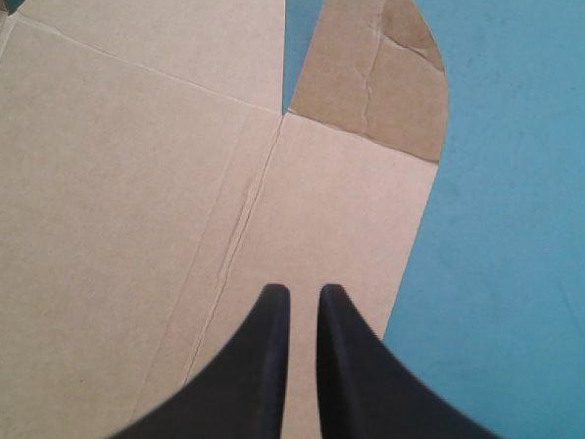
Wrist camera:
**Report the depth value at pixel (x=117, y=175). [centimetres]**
29.8 centimetres

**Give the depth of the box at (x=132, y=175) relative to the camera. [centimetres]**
29.8 centimetres

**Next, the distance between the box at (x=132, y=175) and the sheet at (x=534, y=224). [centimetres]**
24.3 centimetres

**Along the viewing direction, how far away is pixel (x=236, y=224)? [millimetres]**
294 millimetres

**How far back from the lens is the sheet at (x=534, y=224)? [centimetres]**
28.7 centimetres

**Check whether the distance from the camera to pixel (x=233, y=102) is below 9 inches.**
nope

